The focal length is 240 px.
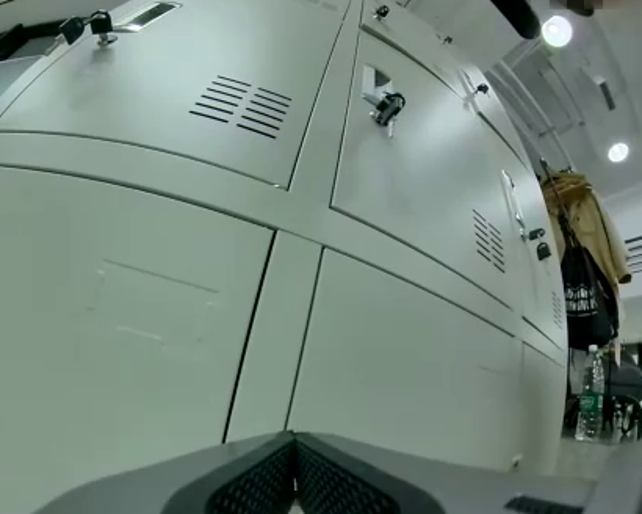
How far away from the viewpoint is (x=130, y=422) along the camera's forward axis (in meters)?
0.07

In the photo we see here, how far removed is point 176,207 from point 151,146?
0.05m

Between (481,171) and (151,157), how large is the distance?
1.317 feet

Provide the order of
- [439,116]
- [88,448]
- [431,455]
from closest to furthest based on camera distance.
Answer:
[88,448] < [431,455] < [439,116]

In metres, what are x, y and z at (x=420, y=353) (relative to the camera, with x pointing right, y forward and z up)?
(0.074, 0.158, -0.067)

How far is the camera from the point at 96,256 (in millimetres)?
91

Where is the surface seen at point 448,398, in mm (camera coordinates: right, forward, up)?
(106, 157, -107)

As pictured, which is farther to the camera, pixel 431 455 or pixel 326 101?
pixel 326 101

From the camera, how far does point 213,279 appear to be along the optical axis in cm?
11.4

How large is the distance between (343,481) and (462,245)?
0.772 ft

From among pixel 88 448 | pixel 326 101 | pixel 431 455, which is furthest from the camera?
pixel 326 101

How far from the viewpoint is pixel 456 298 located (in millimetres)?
197

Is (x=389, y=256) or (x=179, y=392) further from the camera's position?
(x=389, y=256)

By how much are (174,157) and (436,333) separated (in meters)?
0.22

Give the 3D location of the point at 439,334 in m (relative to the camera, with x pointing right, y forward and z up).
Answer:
(0.095, 0.173, -0.058)

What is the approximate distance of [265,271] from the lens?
0.422 feet

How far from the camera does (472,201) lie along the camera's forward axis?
0.27 meters

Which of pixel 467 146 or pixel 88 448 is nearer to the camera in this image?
pixel 88 448

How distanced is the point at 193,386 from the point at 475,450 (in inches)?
9.76

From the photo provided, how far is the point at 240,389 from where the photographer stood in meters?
0.10

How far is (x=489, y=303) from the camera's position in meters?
0.22

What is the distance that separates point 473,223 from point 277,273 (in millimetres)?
240

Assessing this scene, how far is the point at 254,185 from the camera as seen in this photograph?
14.6 cm
